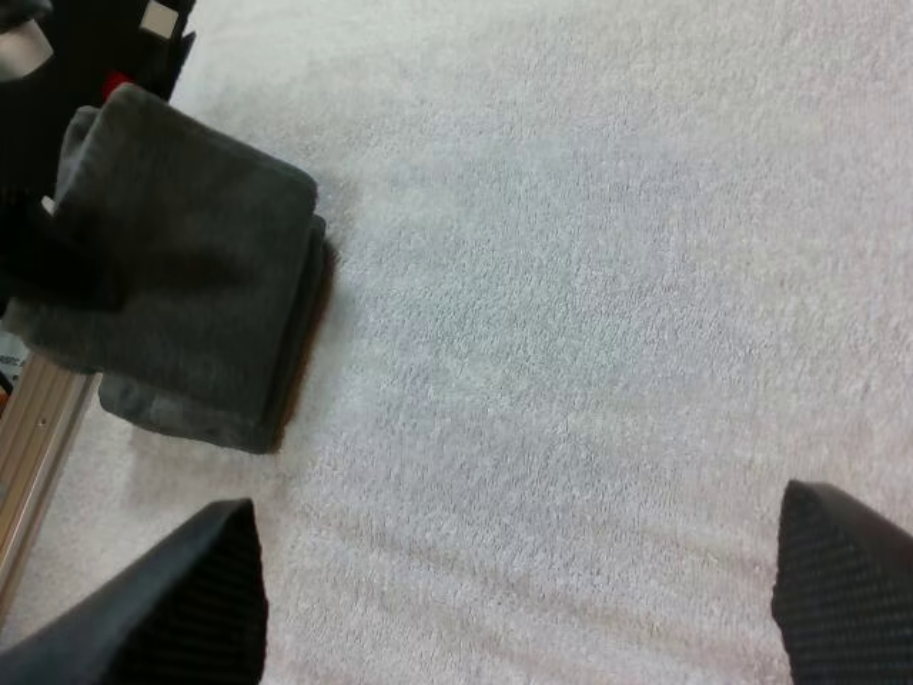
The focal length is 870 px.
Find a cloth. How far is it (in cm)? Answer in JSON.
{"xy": [204, 231], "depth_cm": 49.3}
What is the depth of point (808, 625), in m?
0.103
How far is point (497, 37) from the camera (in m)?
0.578
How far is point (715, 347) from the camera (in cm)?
42.4
